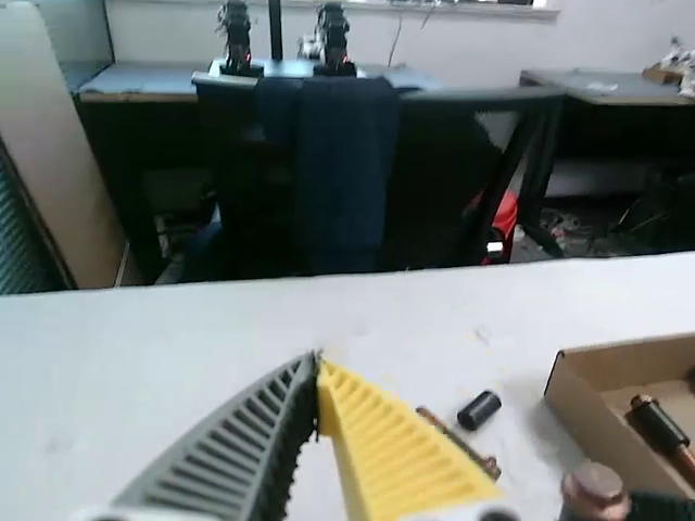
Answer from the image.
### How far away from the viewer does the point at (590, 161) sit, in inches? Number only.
99.4

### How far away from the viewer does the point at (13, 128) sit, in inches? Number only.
46.9

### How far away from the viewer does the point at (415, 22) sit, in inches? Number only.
90.8

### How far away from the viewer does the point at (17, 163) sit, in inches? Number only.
46.9

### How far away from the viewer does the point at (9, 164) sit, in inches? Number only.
45.7

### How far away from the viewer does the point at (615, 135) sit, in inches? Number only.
96.5

